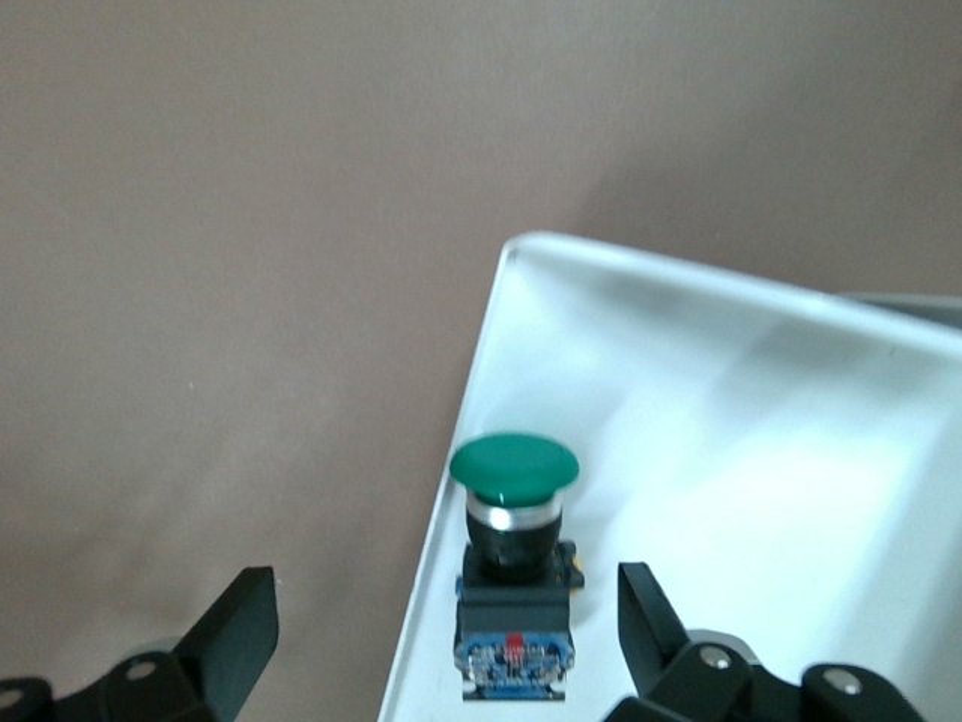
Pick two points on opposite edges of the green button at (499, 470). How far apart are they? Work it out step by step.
Real span ≈ 4.2 cm
Edges: (450, 470), (577, 470)
Apparent span = 577 - 450 = 127 px
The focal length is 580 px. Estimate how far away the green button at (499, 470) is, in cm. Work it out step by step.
Distance = focal length × real span / apparent span = 580 × 4.2 / 127 = 19.2 cm
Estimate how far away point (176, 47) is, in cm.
24.9
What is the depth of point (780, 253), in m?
0.258
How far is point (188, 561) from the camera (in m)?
0.296
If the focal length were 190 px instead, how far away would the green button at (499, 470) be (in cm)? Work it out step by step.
Distance = focal length × real span / apparent span = 190 × 4.2 / 127 = 6.3 cm
